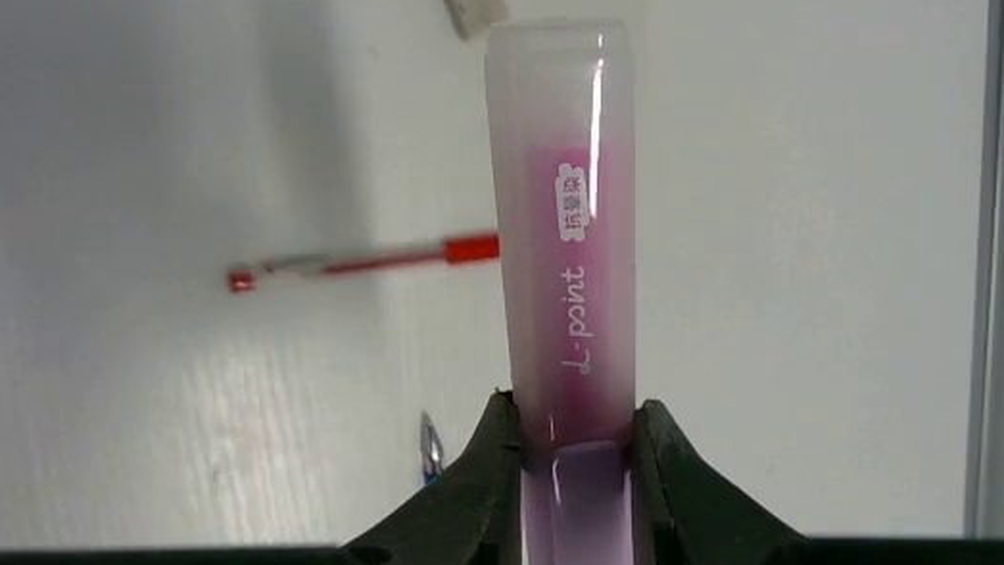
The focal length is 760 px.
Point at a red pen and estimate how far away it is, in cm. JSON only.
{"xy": [480, 246], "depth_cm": 31.8}
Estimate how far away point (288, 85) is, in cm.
27.8
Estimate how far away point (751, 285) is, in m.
0.403
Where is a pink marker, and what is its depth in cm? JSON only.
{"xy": [557, 73], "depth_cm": 11.5}
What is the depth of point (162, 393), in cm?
27.2
